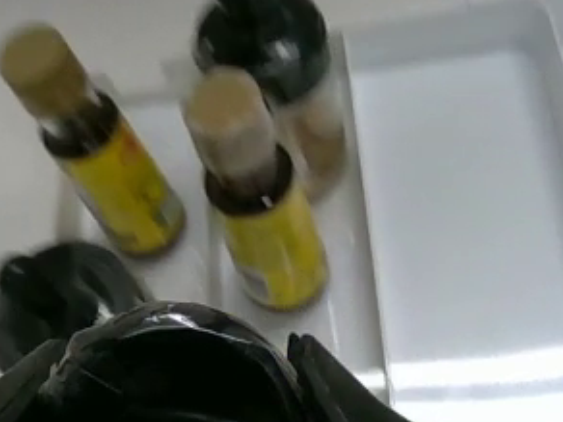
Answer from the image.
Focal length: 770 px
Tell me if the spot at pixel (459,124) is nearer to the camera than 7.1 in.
nope
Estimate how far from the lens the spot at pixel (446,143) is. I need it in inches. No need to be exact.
16 in
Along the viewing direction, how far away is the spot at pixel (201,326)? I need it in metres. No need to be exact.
0.11 m
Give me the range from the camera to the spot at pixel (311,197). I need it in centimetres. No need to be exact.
40 cm
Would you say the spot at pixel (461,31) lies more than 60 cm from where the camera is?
nope
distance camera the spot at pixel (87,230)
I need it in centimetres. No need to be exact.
42 cm
